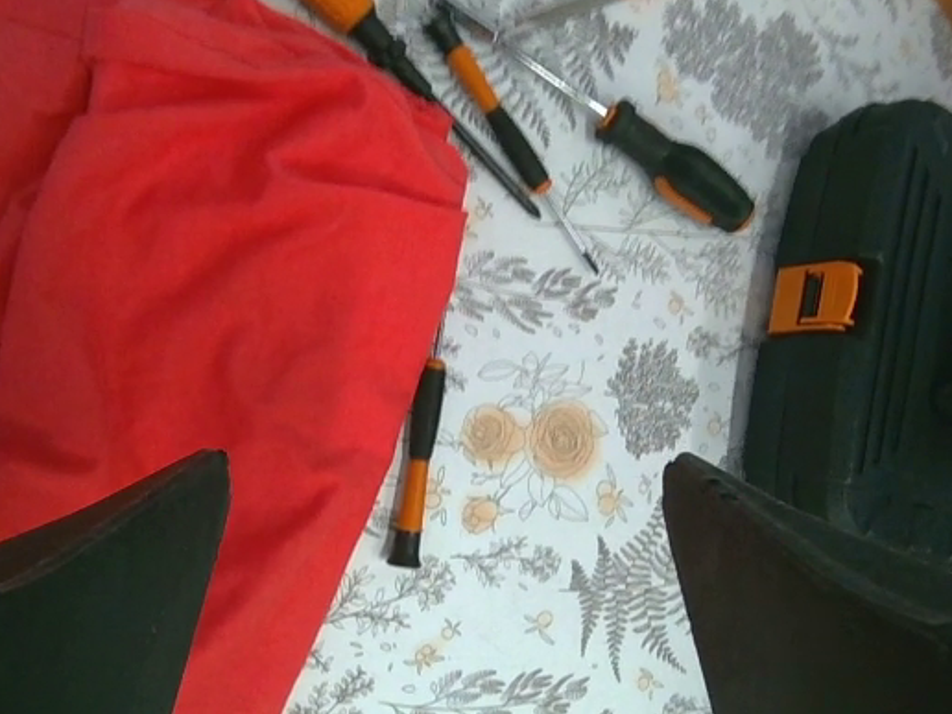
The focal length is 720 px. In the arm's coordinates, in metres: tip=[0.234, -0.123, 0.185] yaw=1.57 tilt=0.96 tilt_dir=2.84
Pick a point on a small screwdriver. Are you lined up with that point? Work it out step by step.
Small screwdriver: at (428, 393)
Where the gripper would land if it went straight down: (300, 431)
Gap right in the picture ≈ 0.060 m
Gap up in the picture ≈ 0.015 m
Picture right, in the arm's axes = (cos(yaw), sin(yaw)) = (cos(1.57), sin(1.57)) = (0.001, 1.000)
Picture up, in the arm's axes = (-sin(yaw), cos(yaw)) = (-1.000, 0.001)
Move = gap right * picture right + gap up * picture up = 0.060 * (0.001, 1.000) + 0.015 * (-1.000, 0.001) = (-0.015, 0.060) m
Target = tip + move = (0.234, -0.123) + (-0.015, 0.060) = (0.219, -0.063) m
Length of the move = sqrt((-0.015)^2 + 0.060^2) = 0.062 m
Lined up (within 0.02 m)? 0.062 >= 0.02, so no
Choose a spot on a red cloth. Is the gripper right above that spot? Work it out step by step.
Red cloth: at (154, 246)
Where the gripper would land if it went straight down: (300, 431)
Gap right in the picture ≈ -0.056 m
Gap up in the picture ≈ 0.068 m
Picture right, in the arm's axes = (cos(yaw), sin(yaw)) = (cos(1.57), sin(1.57)) = (0.001, 1.000)
Picture up, in the arm's axes = (-sin(yaw), cos(yaw)) = (-1.000, 0.001)
Move = gap right * picture right + gap up * picture up = -0.056 * (0.001, 1.000) + 0.068 * (-1.000, 0.001) = (-0.068, -0.056) m
Target = tip + move = (0.234, -0.123) + (-0.068, -0.056) = (0.166, -0.179) m
Length of the move = sqrt((-0.068)^2 + (-0.056)^2) = 0.088 m
Lined up (within 0.02 m)? 0.088 >= 0.02, so no
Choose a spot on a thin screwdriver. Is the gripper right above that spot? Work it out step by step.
Thin screwdriver: at (690, 181)
Where the gripper would land if it went straight down: (300, 431)
Gap right in the picture ≈ 0.194 m
Gap up in the picture ≈ 0.123 m
Picture right, in the arm's axes = (cos(yaw), sin(yaw)) = (cos(1.57), sin(1.57)) = (0.001, 1.000)
Picture up, in the arm's axes = (-sin(yaw), cos(yaw)) = (-1.000, 0.001)
Move = gap right * picture right + gap up * picture up = 0.194 * (0.001, 1.000) + 0.123 * (-1.000, 0.001) = (-0.123, 0.194) m
Target = tip + move = (0.234, -0.123) + (-0.123, 0.194) = (0.111, 0.071) m
Length of the move = sqrt((-0.123)^2 + 0.194^2) = 0.230 m
Lined up (within 0.02 m)? 0.230 >= 0.02, so no
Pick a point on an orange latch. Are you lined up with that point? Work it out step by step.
Orange latch: at (814, 301)
Where the gripper would land if it went straight down: (300, 431)
Gap right in the picture ≈ 0.261 m
Gap up in the picture ≈ 0.063 m
Picture right, in the arm's axes = (cos(yaw), sin(yaw)) = (cos(1.57), sin(1.57)) = (0.001, 1.000)
Picture up, in the arm's axes = (-sin(yaw), cos(yaw)) = (-1.000, 0.001)
Move = gap right * picture right + gap up * picture up = 0.261 * (0.001, 1.000) + 0.063 * (-1.000, 0.001) = (-0.063, 0.261) m
Target = tip + move = (0.234, -0.123) + (-0.063, 0.261) = (0.171, 0.138) m
Length of the move = sqrt((-0.063)^2 + 0.261^2) = 0.268 m
Lined up (within 0.02 m)? 0.268 >= 0.02, so no
